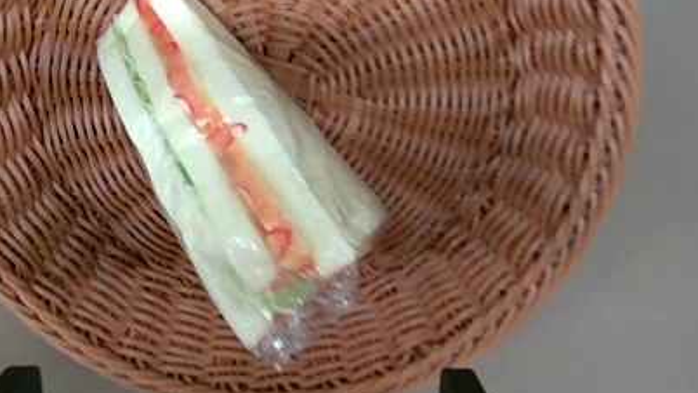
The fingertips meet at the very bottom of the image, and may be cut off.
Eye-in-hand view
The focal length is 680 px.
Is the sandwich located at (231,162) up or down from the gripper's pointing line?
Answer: Up.
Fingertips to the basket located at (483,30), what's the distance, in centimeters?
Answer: About 19.9 centimeters.
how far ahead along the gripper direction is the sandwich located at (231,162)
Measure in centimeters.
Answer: About 7.6 centimeters.
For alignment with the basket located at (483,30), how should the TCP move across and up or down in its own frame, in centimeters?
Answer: 9.6 centimeters to the right; 8.7 centimeters up.
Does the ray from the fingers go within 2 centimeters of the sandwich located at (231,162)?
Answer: Nope.
